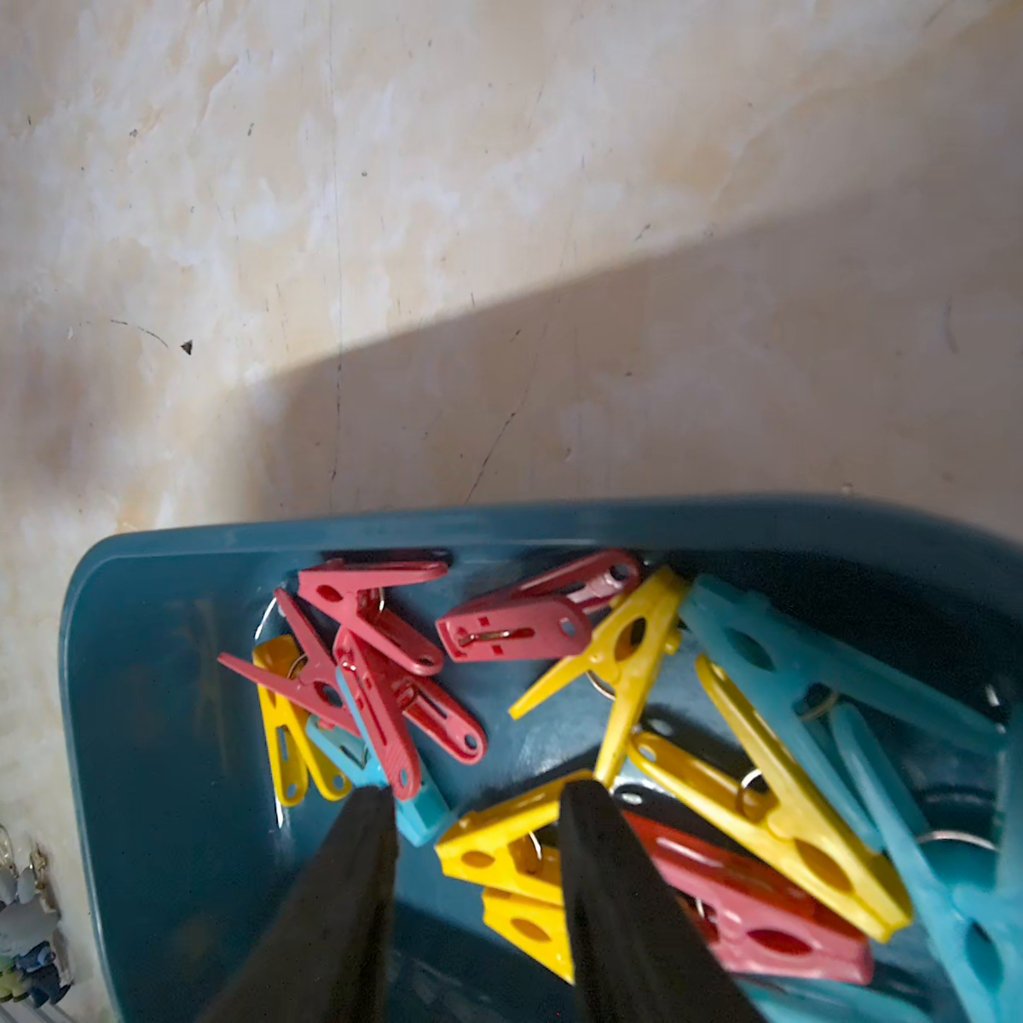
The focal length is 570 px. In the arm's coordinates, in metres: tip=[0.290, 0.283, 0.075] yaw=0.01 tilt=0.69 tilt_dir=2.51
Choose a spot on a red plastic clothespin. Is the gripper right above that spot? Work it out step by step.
Red plastic clothespin: at (342, 587)
Going straight down, the gripper lands at: (606, 701)
Offset right in the image ≈ -0.080 m
Offset up in the image ≈ 0.020 m
Image right, in the arm's axes = (cos(yaw), sin(yaw)) = (cos(0.01), sin(0.01)) = (1.000, 0.010)
Image up, in the arm's axes = (-sin(yaw), cos(yaw)) = (-0.010, 1.000)
Move = offset right × image right + offset up × image up = -0.080 × (1.000, 0.010) + 0.020 × (-0.010, 1.000) = (-0.080, 0.019) m
Goal = tip + move = (0.290, 0.283) + (-0.080, 0.019) = (0.210, 0.302) m
Distance to move = √((-0.080)² + 0.019²) = 0.082 m
Lined up (within 0.02 m)? 0.082 ≥ 0.02, so no
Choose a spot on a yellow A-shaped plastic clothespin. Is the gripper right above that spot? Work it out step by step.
Yellow A-shaped plastic clothespin: at (638, 637)
Going straight down, the gripper lands at: (606, 701)
Offset right in the image ≈ 0.009 m
Offset up in the image ≈ 0.018 m
Image right, in the arm's axes = (cos(yaw), sin(yaw)) = (cos(0.01), sin(0.01)) = (1.000, 0.010)
Image up, in the arm's axes = (-sin(yaw), cos(yaw)) = (-0.010, 1.000)
Move = offset right × image right + offset up × image up = 0.009 × (1.000, 0.010) + 0.018 × (-0.010, 1.000) = (0.009, 0.018) m
Goal = tip + move = (0.290, 0.283) + (0.009, 0.018) = (0.299, 0.301) m
Distance to move = √(0.009² + 0.018²) = 0.02012 m
Lined up (within 0.02 m)? 0.02012 ≥ 0.02, so no
